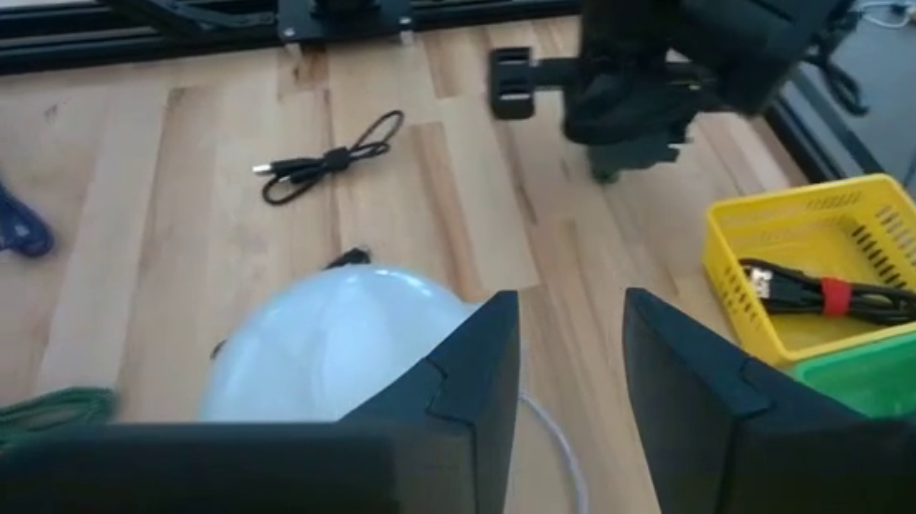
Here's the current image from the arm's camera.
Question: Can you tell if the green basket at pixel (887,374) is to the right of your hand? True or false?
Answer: true

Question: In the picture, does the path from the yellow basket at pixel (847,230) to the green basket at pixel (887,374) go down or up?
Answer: down

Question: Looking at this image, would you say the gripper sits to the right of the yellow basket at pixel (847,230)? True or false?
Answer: false

